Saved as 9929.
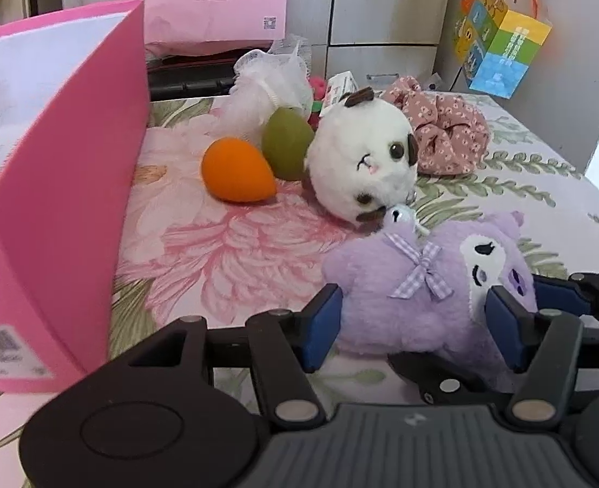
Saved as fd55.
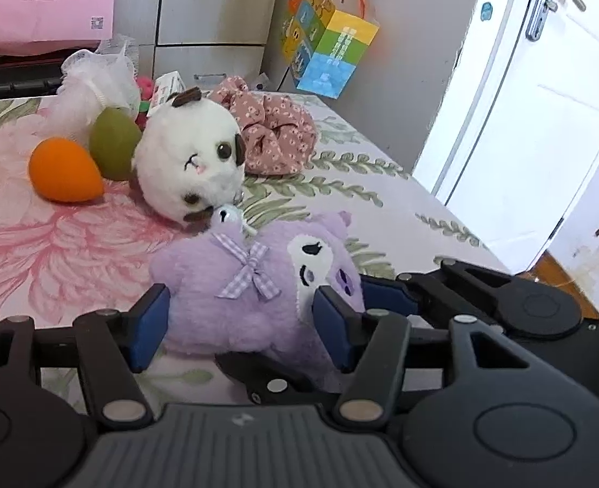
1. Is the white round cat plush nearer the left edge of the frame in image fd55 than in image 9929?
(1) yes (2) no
1
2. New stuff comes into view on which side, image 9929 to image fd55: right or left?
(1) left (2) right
2
